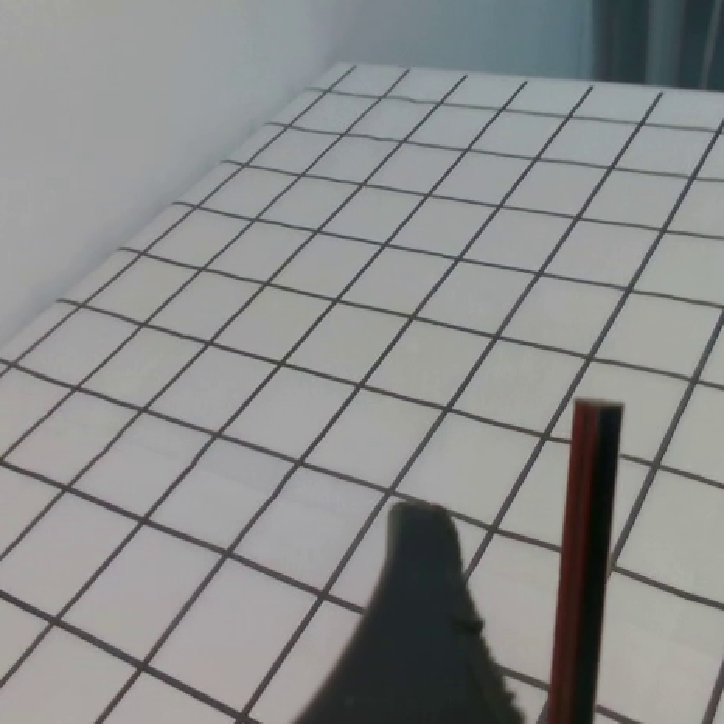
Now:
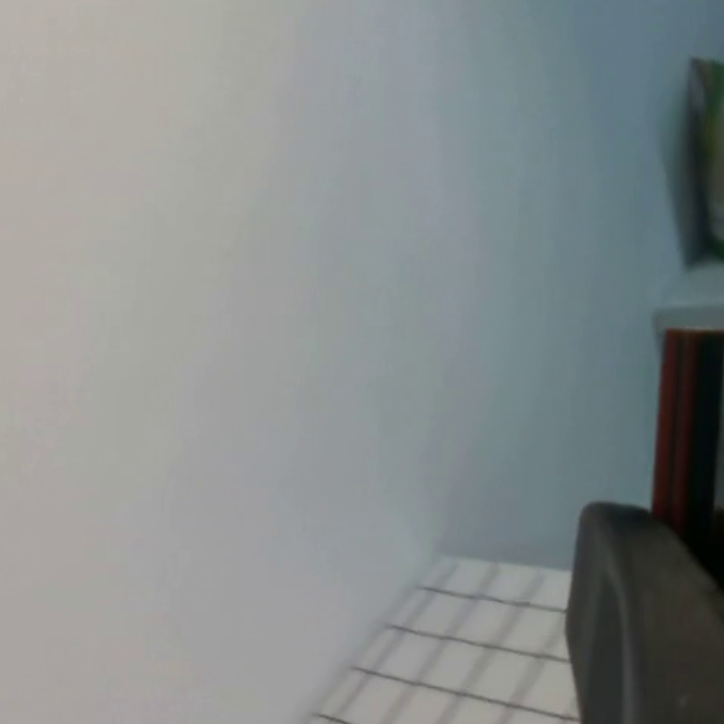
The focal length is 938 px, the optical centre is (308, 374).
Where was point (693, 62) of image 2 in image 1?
out of view
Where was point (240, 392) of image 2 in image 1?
out of view
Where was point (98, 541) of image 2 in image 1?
out of view
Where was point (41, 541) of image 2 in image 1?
out of view
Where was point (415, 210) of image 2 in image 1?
out of view
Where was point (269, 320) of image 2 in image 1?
out of view
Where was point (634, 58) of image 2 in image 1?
out of view
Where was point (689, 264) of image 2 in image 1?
out of view
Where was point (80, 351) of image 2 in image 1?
out of view
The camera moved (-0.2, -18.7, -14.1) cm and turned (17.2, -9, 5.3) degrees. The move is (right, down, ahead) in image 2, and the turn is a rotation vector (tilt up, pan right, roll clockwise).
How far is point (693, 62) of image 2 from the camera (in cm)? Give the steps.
Match in image 1: out of view, so can't triangulate
Depth by eye ≈ 113.7 cm
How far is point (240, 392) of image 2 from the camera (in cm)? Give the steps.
Match in image 1: out of view, so can't triangulate
Depth by eye ≈ 60.1 cm
